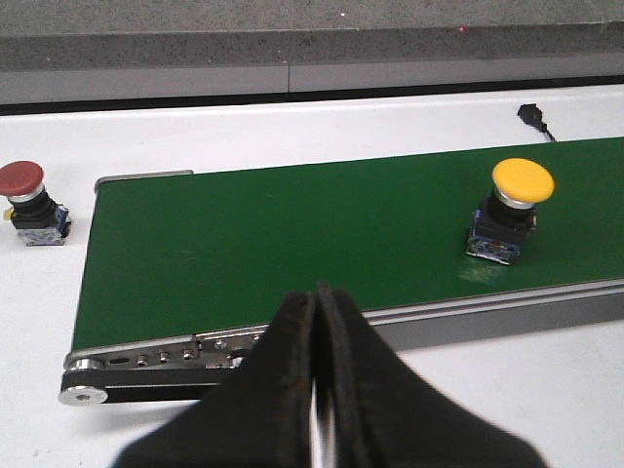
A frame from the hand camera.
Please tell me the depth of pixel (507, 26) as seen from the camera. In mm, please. 541 mm
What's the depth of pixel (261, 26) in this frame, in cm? 51.3 cm
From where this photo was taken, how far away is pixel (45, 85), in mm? 534 mm
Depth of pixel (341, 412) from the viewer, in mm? 73 mm
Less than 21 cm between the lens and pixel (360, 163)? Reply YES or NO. NO
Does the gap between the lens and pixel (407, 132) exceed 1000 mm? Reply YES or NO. NO
